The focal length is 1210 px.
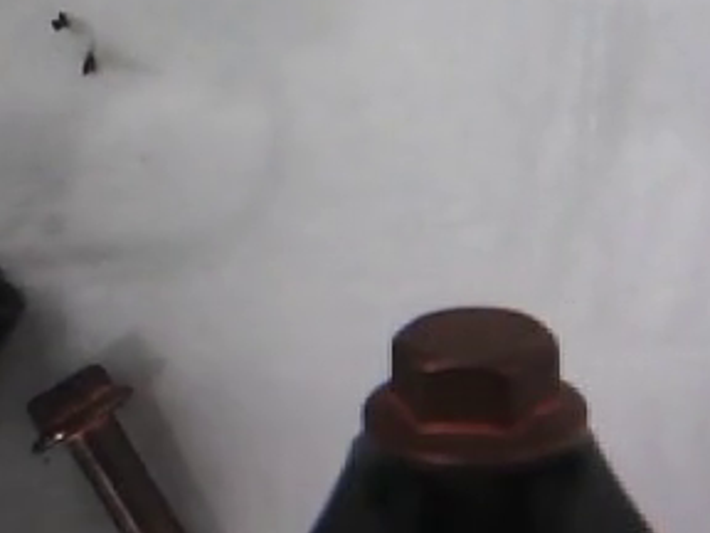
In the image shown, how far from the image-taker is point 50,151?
0.815ft

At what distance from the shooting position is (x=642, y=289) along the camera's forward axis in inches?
8.83

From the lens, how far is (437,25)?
228 mm

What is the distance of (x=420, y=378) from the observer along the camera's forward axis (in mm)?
99

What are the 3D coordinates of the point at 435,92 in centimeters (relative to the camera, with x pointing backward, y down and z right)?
(-23.0, -3.3, 1.5)

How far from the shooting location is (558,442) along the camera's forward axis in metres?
0.101

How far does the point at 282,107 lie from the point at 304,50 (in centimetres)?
1.2

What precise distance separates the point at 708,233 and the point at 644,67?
0.033 meters

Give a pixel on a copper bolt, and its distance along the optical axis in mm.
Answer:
(477, 381), 97 mm

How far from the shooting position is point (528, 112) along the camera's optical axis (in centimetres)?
22.6

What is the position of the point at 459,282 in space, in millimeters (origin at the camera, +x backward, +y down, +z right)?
(-232, 3, 20)

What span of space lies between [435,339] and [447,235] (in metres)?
0.131

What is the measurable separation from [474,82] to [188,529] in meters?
0.104

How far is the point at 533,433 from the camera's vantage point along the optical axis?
0.323 ft

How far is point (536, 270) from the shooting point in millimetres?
228
